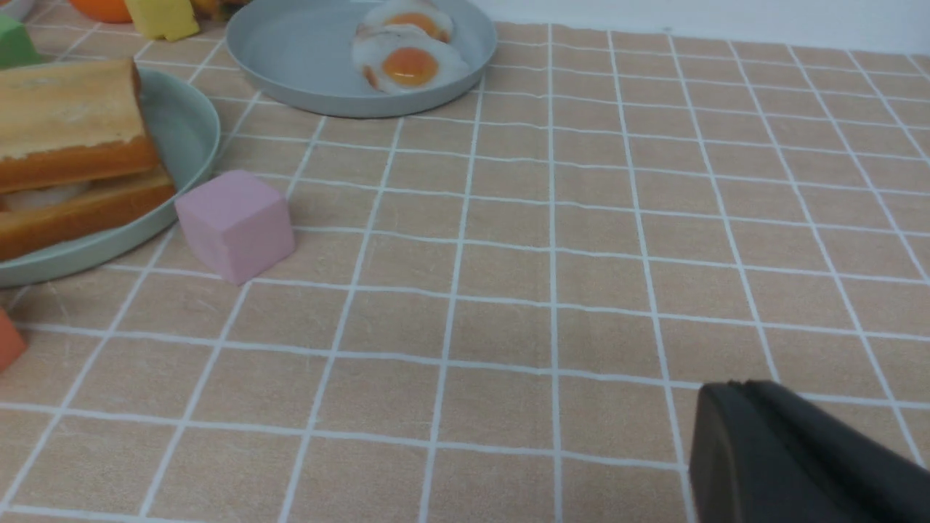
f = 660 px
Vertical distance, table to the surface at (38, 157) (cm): 5
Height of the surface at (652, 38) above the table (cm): 0
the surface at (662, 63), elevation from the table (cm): 0
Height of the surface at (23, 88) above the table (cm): 5
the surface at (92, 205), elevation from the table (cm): 2
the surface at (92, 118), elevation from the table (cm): 5
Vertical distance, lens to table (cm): 23
